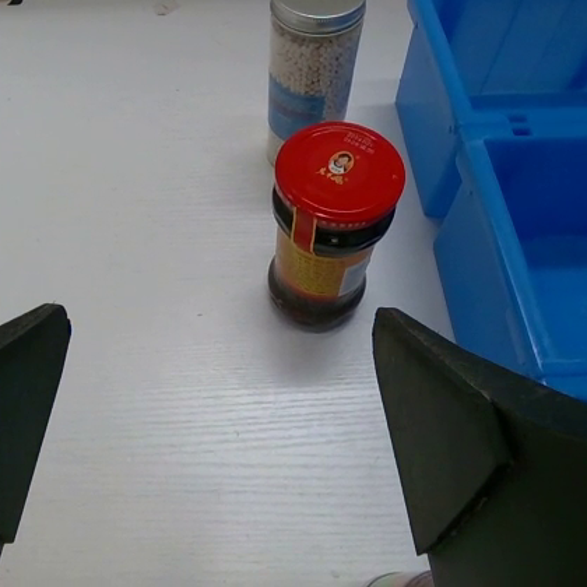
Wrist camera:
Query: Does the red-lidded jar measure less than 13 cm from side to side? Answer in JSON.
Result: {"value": true}
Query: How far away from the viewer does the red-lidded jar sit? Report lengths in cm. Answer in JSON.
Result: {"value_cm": 27.6}
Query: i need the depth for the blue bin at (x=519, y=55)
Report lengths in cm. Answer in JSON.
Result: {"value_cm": 44.9}
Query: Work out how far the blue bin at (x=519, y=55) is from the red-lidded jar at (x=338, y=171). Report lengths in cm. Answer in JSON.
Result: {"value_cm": 28.0}
